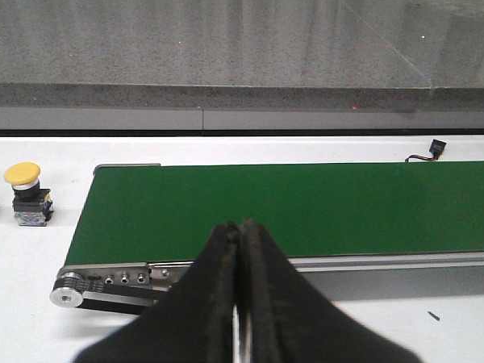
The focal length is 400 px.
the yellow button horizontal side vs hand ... left
